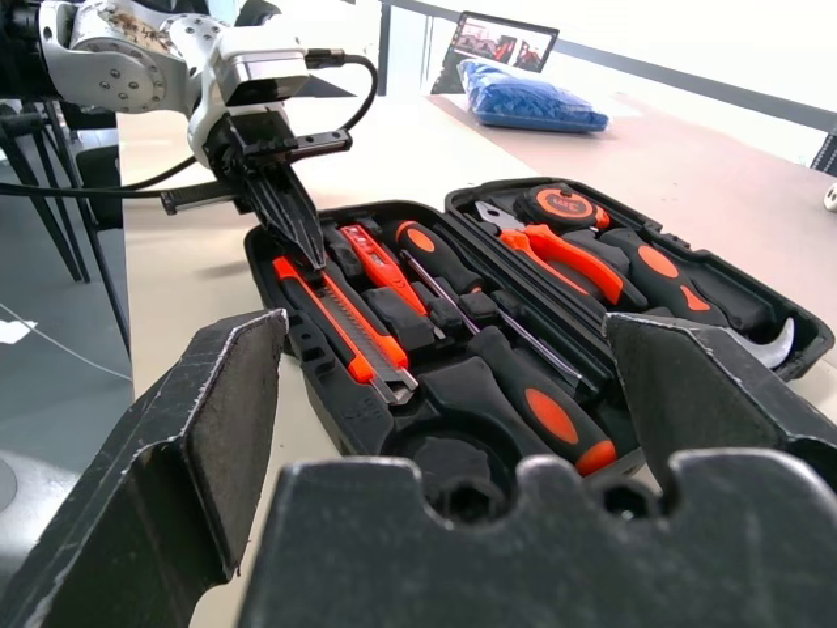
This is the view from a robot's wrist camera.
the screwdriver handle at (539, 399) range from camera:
23.8 centimetres.
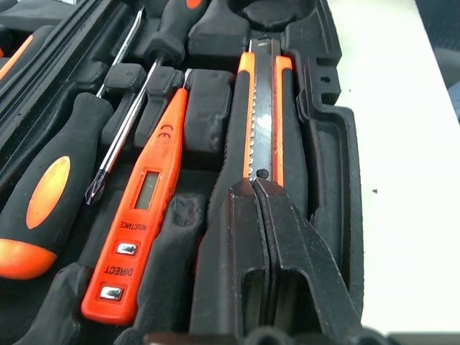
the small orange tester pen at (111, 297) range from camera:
8.8 centimetres.
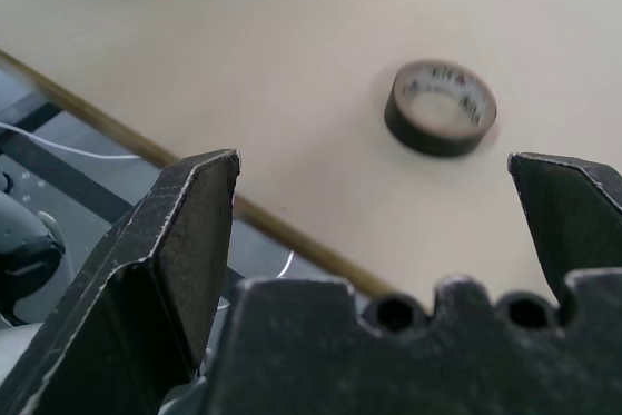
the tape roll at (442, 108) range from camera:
21.7 centimetres.
